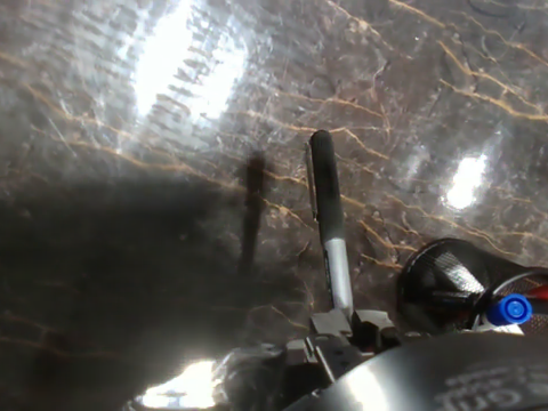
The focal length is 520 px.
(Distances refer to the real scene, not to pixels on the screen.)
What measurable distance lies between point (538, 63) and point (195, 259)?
0.31 metres

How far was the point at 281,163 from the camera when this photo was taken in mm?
382

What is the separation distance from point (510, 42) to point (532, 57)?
0.02 m

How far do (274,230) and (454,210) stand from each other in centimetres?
15.1

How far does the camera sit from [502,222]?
438 mm

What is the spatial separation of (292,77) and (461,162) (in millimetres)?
155

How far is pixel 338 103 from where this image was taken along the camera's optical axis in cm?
38.5

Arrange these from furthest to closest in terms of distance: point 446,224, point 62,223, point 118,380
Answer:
point 446,224
point 118,380
point 62,223

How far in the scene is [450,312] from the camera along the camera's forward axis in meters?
0.39

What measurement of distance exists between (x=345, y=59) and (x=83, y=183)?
206 mm

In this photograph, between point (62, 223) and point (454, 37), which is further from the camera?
point (454, 37)

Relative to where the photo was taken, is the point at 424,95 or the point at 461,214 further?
the point at 461,214

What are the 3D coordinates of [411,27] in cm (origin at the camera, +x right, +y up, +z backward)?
(10.2, 13.2, -38.9)

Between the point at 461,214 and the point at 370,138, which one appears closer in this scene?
the point at 370,138

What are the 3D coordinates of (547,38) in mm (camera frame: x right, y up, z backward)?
(217, 133, -419)

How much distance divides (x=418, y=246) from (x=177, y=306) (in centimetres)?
19.7

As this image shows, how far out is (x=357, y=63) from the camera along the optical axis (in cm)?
38.4

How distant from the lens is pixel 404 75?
0.39 meters

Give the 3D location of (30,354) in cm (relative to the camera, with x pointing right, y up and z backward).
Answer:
(-17.1, -10.4, -35.8)

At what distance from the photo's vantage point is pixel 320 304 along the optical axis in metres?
0.41

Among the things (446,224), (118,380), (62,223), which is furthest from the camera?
(446,224)

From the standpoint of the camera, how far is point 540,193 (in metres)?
0.44

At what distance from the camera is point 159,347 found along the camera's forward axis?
382 mm
